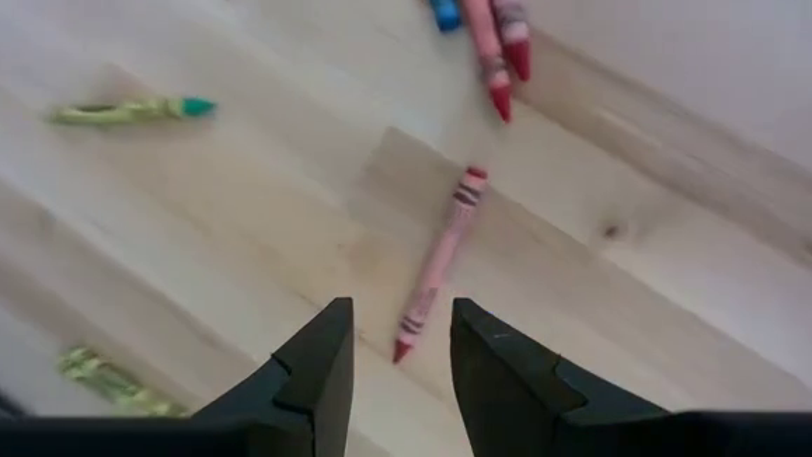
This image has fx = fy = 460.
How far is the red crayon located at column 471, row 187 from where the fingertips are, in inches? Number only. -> 3.3
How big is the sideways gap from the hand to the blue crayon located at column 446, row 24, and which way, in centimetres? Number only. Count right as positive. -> 1.8
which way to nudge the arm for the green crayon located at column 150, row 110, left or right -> left
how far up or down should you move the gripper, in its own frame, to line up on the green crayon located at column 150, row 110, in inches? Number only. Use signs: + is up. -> 1.6
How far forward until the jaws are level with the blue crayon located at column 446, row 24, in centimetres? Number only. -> 8.4
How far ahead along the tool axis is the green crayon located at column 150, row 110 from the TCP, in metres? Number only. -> 0.118
